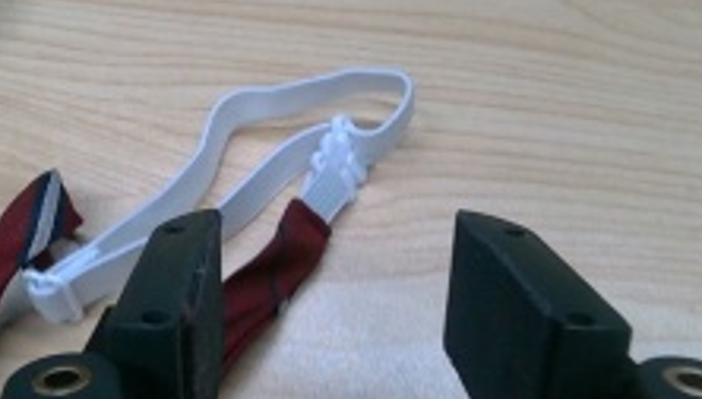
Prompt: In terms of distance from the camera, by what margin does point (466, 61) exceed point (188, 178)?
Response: That's about 1.4 inches.

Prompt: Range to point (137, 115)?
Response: It's roughly 7.2 inches from the lens.

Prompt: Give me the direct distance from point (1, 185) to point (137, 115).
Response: roughly 1.6 inches

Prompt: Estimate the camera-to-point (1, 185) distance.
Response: Looks like 6.6 inches.

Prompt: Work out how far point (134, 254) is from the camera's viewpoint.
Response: About 5.7 inches.

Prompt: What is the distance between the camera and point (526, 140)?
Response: It's roughly 7.1 inches from the lens.

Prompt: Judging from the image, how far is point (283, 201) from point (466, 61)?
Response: Around 2.7 inches.

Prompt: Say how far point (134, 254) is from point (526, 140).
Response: 4.0 inches or so.

